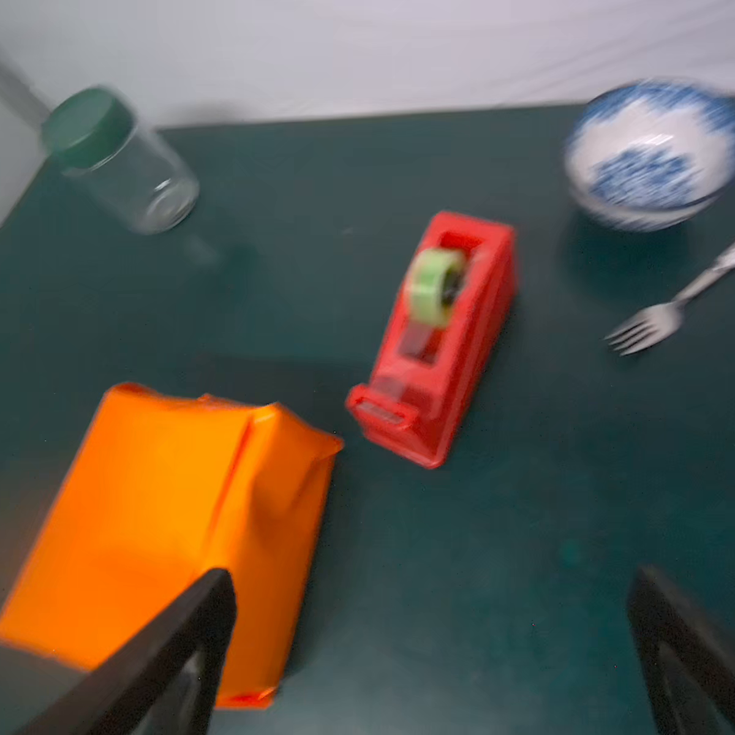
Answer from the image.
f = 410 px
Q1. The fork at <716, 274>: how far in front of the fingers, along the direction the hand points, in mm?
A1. Roughly 220 millimetres.

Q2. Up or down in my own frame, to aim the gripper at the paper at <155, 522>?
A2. Move down.

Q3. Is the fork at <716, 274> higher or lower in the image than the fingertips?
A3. In the image, the fork at <716, 274> appears higher than the fingertips.

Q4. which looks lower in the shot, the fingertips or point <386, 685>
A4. Point <386, 685> is lower in the shot.

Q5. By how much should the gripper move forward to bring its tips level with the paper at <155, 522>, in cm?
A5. Still 10.2 centimetres.

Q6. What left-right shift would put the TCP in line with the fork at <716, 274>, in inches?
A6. It comes to 8.2 inches right.

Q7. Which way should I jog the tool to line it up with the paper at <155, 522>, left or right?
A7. Left, no doubt.

